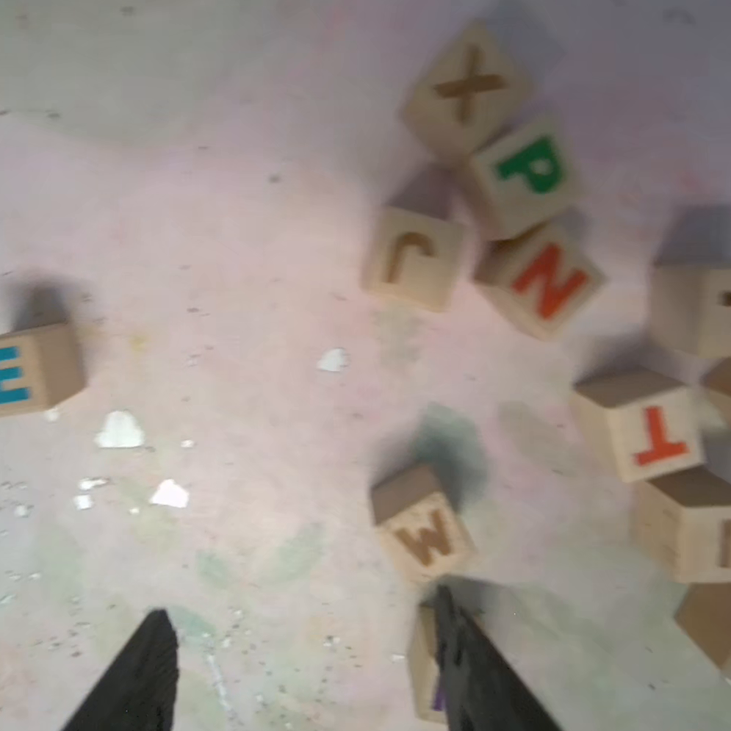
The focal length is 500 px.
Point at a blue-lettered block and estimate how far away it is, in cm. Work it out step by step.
Position in the image: (24, 367)
Edge pixels: (18, 332), (35, 410)
Apparent size = √((35 - 18)² + (410 - 332)²) = 80 px
True size ≈ 2.9 cm
Depth = focal length · true size / apparent size = 500 · 2.9 / 80 = 18.1 cm
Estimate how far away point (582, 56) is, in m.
0.188
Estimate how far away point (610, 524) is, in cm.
21.9
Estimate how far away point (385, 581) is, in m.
0.229
